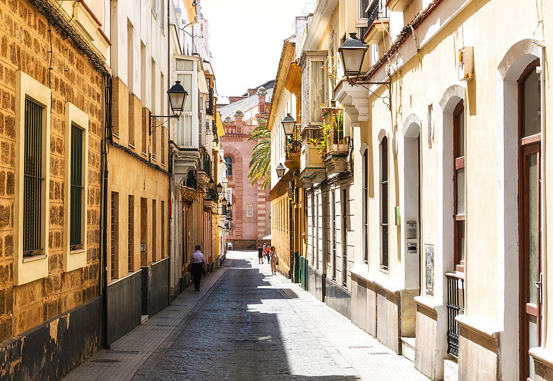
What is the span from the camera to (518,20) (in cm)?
617

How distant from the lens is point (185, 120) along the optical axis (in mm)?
22382

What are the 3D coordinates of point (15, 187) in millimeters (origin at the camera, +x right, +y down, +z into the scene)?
(-2625, -26, 7156)

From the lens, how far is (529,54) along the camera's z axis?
5997 mm

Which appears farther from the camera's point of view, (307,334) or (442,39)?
(307,334)

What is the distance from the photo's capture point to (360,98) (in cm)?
1341

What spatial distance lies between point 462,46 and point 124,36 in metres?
8.15

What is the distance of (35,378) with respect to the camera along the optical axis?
7758 millimetres

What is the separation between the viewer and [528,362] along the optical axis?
6.43 m

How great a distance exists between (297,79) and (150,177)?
35.1 ft

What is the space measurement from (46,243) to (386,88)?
6.27 m

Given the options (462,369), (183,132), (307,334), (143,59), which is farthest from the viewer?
(183,132)

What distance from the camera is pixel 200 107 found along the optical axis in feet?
90.1

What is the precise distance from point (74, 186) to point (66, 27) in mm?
2217

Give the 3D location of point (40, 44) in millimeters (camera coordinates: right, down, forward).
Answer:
(-2694, -1660, 8124)

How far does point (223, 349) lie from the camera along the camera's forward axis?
11.9 meters

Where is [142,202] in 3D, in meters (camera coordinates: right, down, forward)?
(-3.12, 0.27, 16.51)

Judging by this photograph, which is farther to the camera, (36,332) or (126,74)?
(126,74)

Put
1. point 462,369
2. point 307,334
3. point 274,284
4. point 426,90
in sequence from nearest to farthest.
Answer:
point 462,369, point 426,90, point 307,334, point 274,284

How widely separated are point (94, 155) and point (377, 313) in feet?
17.9

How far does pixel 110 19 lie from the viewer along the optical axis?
1321 centimetres

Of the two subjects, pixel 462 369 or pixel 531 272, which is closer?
pixel 531 272

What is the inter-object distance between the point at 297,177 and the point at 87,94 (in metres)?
17.5
